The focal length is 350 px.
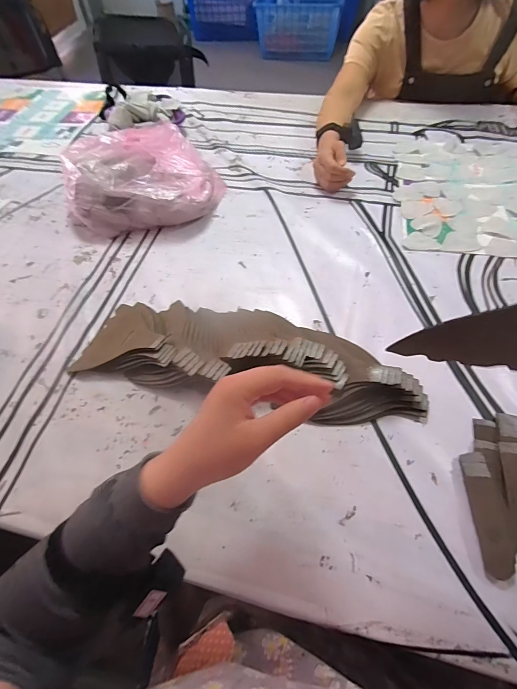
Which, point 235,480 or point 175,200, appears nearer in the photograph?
point 235,480

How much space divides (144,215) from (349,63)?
71.9cm

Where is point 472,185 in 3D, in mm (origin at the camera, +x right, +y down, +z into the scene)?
(462, -343, 759)

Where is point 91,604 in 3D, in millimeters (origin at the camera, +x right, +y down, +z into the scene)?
(-143, 223, 301)

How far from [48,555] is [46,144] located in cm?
108.0

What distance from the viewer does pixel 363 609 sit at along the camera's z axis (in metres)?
0.358

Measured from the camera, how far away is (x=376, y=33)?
92.4 cm

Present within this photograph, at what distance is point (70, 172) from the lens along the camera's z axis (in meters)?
0.683

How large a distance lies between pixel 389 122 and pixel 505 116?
30.8cm

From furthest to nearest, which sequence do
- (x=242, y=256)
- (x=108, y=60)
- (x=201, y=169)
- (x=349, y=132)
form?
(x=108, y=60) → (x=349, y=132) → (x=201, y=169) → (x=242, y=256)

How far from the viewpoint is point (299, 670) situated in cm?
33.9

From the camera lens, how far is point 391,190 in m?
0.758

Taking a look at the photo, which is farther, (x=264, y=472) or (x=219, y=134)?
(x=219, y=134)

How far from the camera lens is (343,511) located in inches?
16.09

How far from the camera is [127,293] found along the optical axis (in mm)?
623

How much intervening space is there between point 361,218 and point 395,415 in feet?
1.364

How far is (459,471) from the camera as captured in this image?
1.393ft

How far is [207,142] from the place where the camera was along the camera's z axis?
0.926m

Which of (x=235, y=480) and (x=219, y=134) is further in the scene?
(x=219, y=134)

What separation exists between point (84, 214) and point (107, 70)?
5.623 ft

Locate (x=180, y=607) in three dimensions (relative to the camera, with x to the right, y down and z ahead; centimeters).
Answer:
(-11.1, 37.4, 50.1)

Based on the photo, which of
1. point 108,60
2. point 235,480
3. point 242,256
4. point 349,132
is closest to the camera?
point 235,480

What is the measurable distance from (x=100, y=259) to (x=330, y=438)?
0.535m
